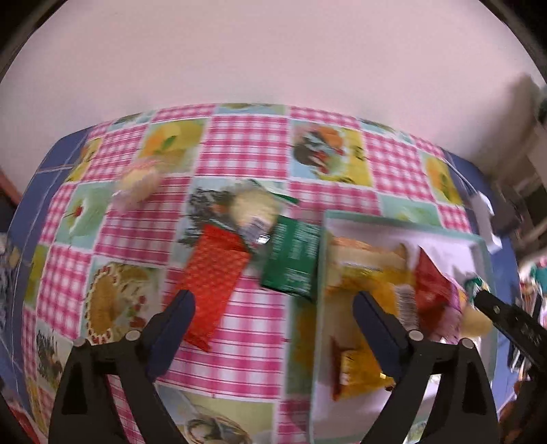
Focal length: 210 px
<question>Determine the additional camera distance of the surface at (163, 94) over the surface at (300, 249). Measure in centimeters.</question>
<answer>around 10.0 cm</answer>
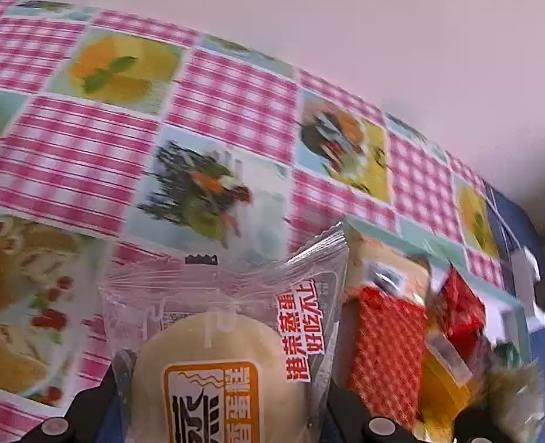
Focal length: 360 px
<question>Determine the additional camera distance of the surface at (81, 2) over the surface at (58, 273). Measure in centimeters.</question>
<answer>around 15.0 cm</answer>
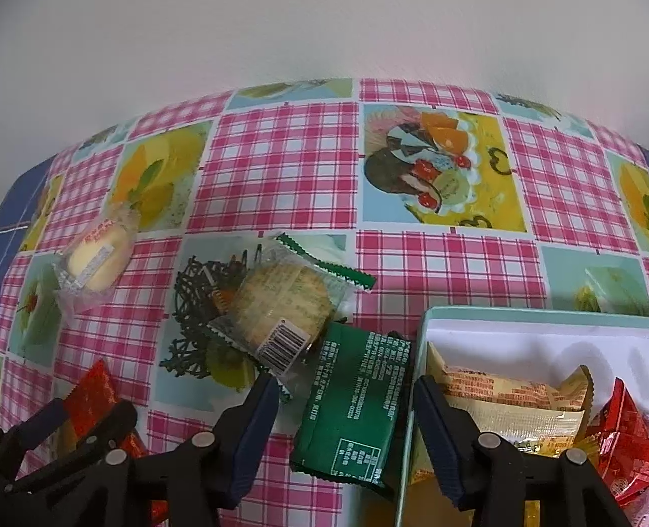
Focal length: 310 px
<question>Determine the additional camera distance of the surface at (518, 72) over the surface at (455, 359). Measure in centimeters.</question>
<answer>around 6.7 cm</answer>
